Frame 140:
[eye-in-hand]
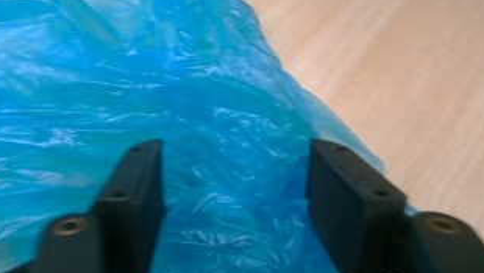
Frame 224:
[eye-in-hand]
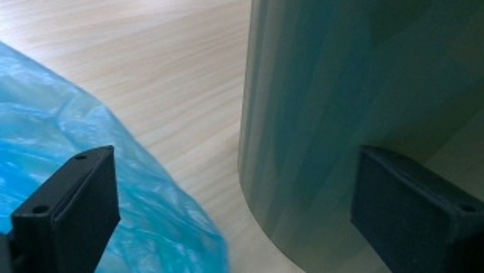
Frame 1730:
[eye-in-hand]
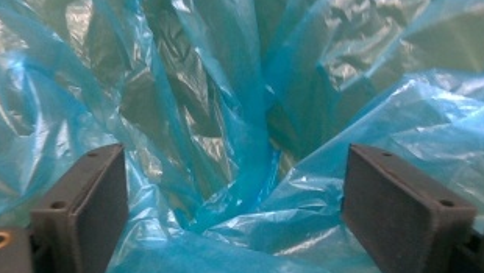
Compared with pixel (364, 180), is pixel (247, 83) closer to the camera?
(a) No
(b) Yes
a

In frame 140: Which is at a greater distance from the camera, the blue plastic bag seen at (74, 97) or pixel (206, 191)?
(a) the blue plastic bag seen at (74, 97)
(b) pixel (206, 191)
a

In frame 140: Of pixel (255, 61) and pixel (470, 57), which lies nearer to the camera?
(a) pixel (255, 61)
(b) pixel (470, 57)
a

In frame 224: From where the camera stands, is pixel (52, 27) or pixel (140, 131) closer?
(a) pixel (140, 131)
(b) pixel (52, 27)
a

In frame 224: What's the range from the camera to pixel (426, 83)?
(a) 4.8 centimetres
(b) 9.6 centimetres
b

